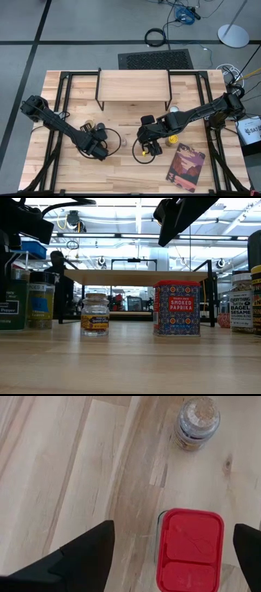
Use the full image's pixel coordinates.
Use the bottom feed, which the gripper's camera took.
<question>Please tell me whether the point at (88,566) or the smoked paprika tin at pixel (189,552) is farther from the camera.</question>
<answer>The smoked paprika tin at pixel (189,552)</answer>
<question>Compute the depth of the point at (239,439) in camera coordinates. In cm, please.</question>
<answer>25.1cm</answer>
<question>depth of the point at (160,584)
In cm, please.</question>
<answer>16.6cm</answer>
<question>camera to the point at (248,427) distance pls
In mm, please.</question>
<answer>252mm</answer>
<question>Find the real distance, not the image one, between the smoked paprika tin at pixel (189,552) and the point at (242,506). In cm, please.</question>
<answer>11.9cm</answer>
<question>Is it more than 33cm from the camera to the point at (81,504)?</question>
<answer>No</answer>
